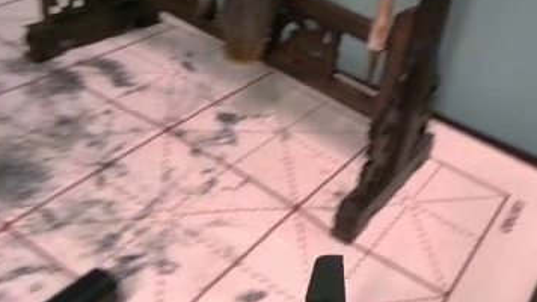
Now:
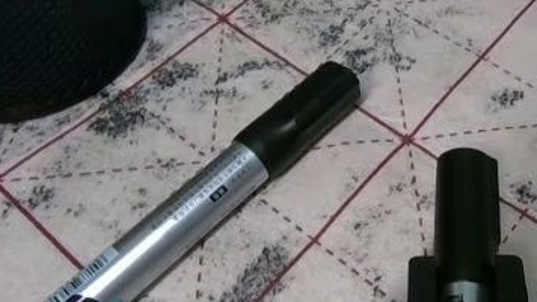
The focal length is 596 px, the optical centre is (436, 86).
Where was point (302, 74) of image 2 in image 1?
[71, 278]
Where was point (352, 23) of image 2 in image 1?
[128, 232]
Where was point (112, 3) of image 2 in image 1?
out of view
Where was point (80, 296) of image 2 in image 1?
out of view
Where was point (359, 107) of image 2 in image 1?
out of view
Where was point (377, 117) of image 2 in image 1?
out of view
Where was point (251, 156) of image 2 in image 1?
out of view
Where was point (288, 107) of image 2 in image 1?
out of view
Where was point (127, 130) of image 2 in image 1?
out of view
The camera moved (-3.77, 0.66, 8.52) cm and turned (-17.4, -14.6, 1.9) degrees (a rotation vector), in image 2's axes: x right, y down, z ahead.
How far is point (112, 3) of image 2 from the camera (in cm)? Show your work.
In image 1: out of view, so can't triangulate
Depth ≈ 22.4 cm
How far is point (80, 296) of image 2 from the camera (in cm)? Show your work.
In image 1: out of view, so can't triangulate
Depth ≈ 16.4 cm
